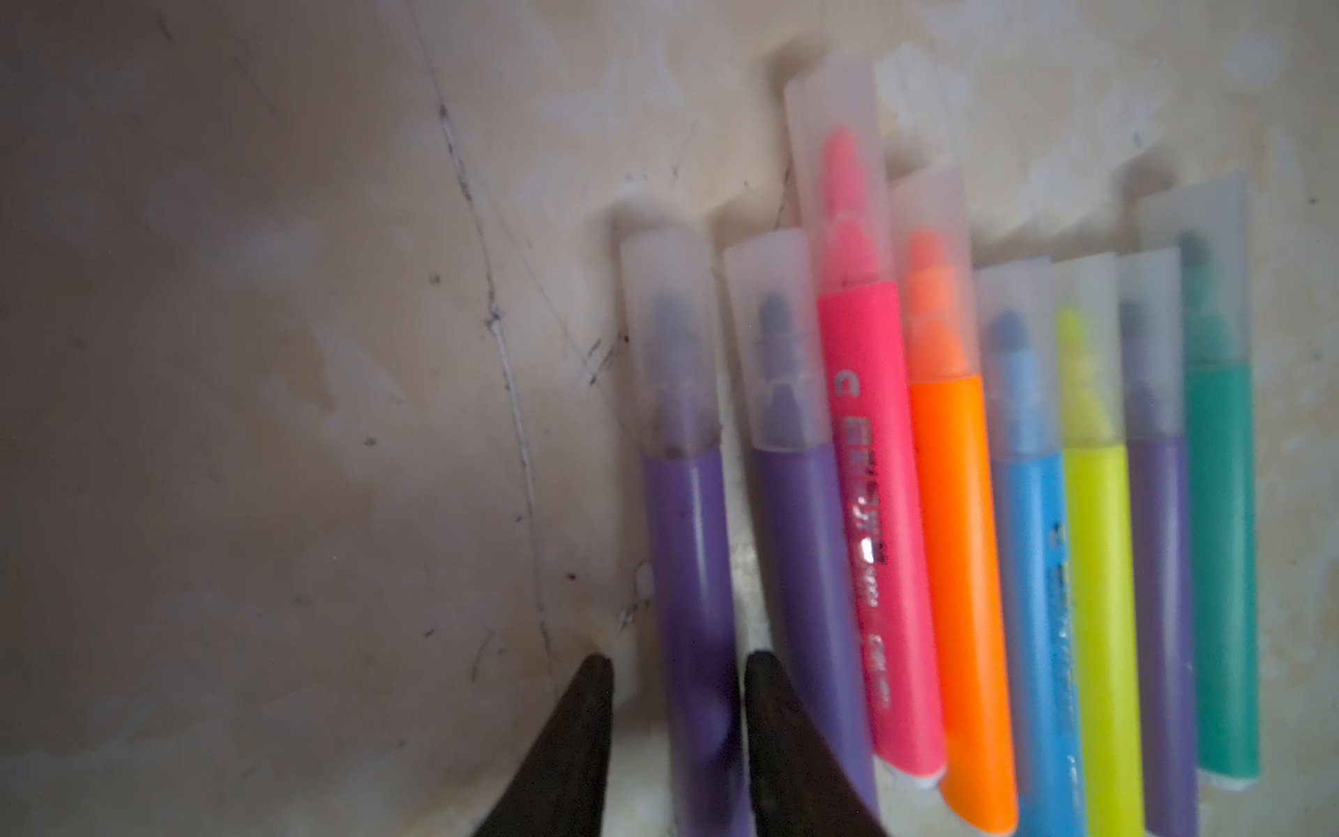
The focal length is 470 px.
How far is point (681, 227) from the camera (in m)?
0.089
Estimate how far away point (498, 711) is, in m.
0.095
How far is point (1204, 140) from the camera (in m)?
0.105
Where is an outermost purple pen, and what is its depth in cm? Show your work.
Pixel: (688, 552)
Edges: (648, 537), (726, 530)
Apparent size = √((726 − 648)² + (537 − 530)²) = 78 px
Real size ≈ 1.4 cm
Distance from the camera = focal length × real size ÷ apparent size = 470 × 1.4 ÷ 78 = 8.4 cm
